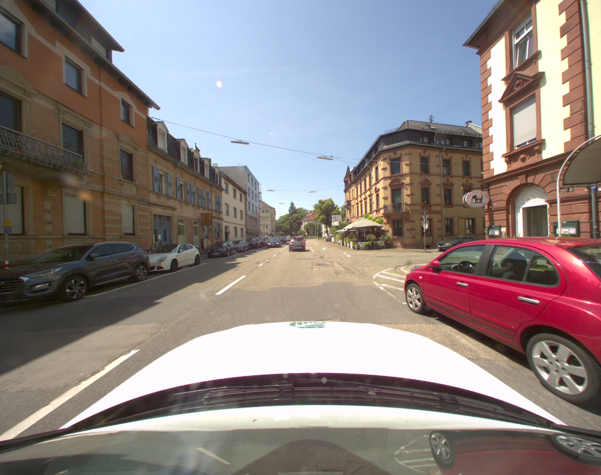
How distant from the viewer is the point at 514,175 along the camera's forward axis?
31.9ft

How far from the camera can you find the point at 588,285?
2059 mm

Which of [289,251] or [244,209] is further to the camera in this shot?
[244,209]

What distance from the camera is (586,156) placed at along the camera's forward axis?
5.71 meters

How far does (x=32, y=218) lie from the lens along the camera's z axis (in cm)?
878

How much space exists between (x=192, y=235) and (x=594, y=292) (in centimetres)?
2380

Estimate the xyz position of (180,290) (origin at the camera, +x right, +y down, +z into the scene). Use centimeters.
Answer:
(-386, 166, 698)

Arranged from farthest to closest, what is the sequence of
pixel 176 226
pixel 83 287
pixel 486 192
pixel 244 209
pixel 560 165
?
pixel 244 209, pixel 176 226, pixel 486 192, pixel 83 287, pixel 560 165

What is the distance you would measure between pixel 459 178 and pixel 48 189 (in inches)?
1325

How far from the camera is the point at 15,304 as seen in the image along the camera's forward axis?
6.09 metres

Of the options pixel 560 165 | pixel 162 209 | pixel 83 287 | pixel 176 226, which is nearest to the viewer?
pixel 560 165

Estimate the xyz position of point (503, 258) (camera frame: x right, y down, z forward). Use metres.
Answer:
(2.60, 0.28, 2.95)

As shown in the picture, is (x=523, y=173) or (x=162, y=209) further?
(x=162, y=209)

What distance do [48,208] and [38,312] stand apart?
252 inches

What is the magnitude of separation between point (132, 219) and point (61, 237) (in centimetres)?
441

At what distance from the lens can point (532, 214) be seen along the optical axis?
1022cm

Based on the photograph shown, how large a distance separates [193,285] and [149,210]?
1103 centimetres

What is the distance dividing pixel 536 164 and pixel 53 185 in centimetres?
1925

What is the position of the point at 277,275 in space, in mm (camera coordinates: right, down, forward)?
(-1092, 1550, 8968)

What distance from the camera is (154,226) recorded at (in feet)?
53.6

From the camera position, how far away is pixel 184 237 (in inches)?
797

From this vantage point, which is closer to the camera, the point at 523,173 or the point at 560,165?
the point at 560,165

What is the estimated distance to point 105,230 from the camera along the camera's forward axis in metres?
11.9
